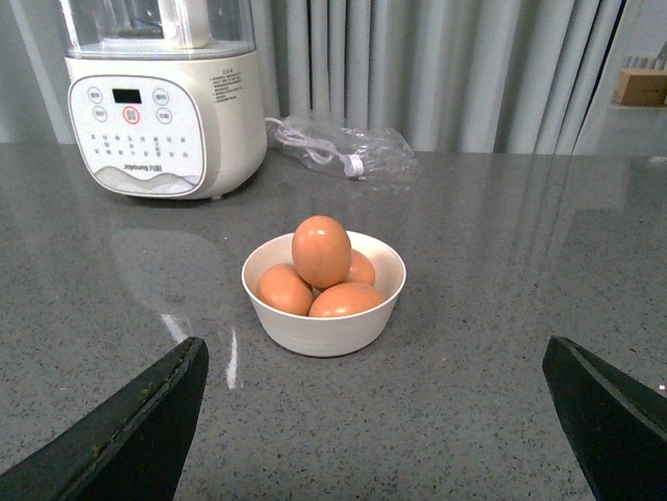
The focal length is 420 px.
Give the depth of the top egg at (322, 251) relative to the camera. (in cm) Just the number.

27.7

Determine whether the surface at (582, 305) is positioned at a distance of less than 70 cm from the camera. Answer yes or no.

yes

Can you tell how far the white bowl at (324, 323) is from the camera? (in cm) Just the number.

25.9

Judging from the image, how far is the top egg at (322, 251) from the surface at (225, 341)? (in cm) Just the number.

10.2

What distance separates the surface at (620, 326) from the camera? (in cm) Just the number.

32.2

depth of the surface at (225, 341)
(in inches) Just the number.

12.0

